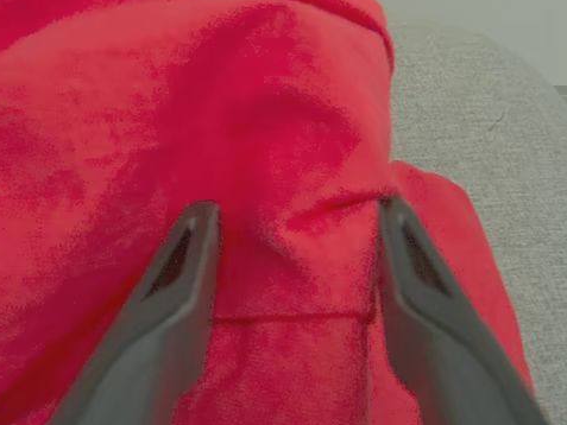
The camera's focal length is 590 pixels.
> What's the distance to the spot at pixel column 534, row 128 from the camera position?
around 30.7 cm
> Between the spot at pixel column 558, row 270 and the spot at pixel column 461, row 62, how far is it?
around 13.6 cm
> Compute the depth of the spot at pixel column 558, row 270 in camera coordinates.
around 25.3 cm
